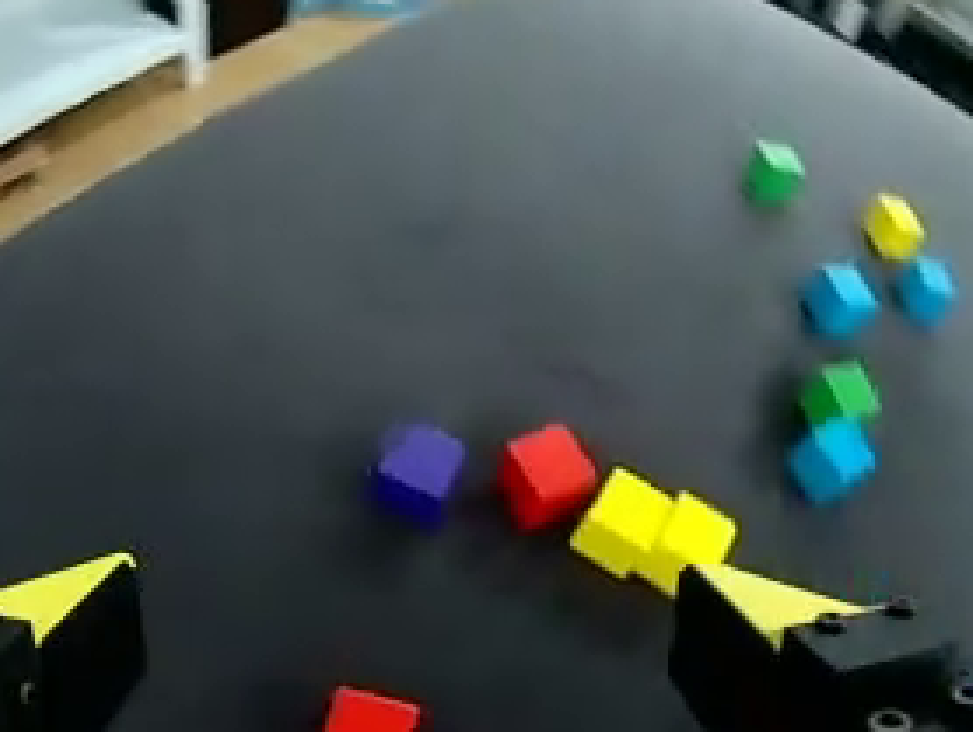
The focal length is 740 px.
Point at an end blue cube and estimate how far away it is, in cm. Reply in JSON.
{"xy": [925, 285], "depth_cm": 41.7}
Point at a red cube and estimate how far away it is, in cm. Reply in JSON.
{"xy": [547, 474], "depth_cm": 30.5}
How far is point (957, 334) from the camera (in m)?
0.43
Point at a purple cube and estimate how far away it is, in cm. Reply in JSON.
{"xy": [414, 478], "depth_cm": 29.9}
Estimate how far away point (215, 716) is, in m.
0.25
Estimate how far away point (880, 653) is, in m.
0.06
